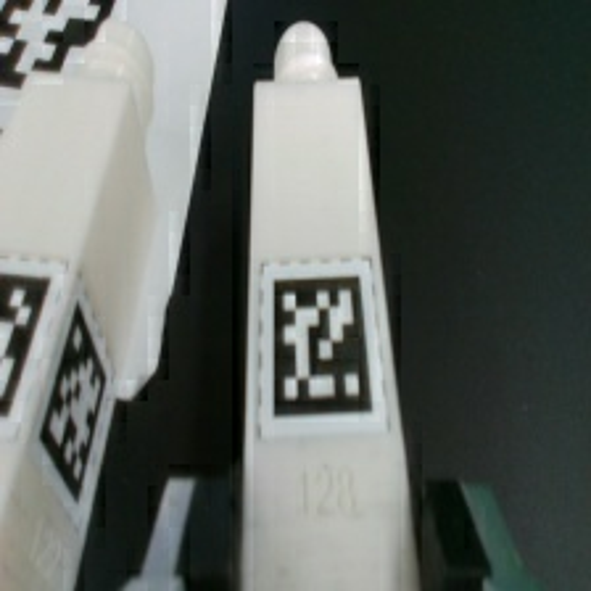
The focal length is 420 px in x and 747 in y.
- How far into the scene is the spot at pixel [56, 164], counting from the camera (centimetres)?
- 10.6 cm
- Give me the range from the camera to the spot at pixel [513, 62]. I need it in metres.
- 0.180 m
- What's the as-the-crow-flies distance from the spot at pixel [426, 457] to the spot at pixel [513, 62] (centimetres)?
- 11.9 cm
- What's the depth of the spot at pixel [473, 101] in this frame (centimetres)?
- 16.9 cm
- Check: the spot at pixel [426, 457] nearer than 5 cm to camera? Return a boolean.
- false
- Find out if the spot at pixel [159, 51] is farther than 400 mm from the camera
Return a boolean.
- false
